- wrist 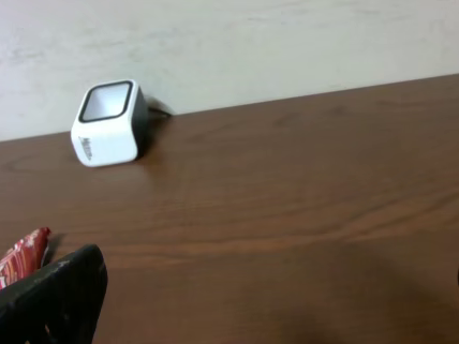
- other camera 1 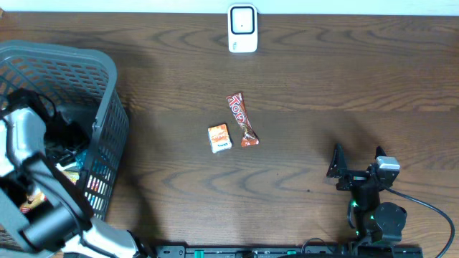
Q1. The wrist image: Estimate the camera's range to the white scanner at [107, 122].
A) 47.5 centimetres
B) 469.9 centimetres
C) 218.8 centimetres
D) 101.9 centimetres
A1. A)

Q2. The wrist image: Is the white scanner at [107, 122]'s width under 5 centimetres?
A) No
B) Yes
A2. A)

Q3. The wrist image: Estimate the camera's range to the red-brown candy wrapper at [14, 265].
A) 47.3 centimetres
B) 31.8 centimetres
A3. B)

